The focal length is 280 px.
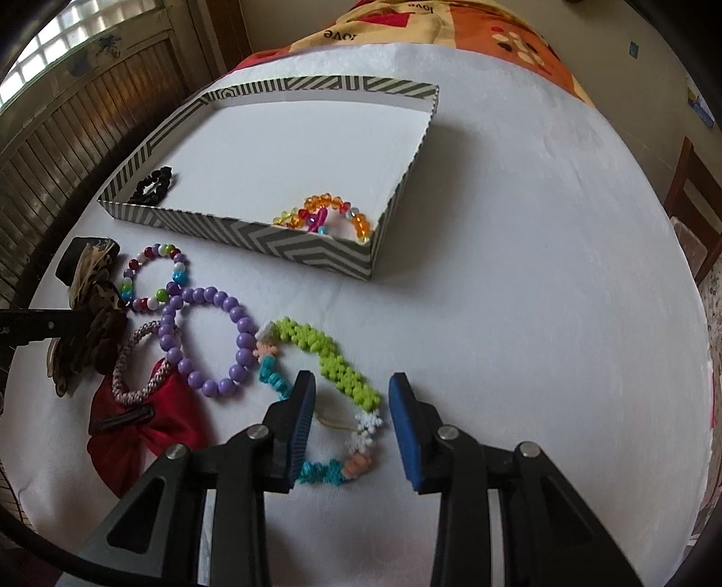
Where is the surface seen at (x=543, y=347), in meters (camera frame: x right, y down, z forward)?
(0.113, 0.022, 0.130)

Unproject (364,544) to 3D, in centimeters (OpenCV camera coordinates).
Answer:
(0.7, 11.1, 9.5)

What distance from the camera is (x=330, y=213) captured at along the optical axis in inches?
6.81

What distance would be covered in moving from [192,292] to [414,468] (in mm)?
162

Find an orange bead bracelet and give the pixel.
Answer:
(334, 212)

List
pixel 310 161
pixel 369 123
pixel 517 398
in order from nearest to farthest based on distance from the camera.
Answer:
pixel 517 398 < pixel 310 161 < pixel 369 123

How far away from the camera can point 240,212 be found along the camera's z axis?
194 mm

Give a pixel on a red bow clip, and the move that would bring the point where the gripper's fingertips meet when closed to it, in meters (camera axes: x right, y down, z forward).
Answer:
(135, 429), offset (-0.125, 0.033, -0.016)

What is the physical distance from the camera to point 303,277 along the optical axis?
6.40 inches

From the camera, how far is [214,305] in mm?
160

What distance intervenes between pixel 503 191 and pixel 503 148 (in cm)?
8.0

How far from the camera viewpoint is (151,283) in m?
0.174

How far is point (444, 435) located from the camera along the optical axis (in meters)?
0.072

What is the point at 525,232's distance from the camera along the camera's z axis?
16.7 cm

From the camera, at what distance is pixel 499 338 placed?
0.136 m

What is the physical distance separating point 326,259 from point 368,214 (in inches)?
2.06

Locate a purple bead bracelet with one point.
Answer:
(207, 342)

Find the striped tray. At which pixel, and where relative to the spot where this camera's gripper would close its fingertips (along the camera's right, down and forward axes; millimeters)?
(289, 248), offset (-35, -71, 24)

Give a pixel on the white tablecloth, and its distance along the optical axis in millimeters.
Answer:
(519, 316), 140 millimeters

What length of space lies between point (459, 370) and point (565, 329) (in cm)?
8.0

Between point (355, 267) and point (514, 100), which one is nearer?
point (355, 267)

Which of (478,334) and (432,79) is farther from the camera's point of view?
(432,79)
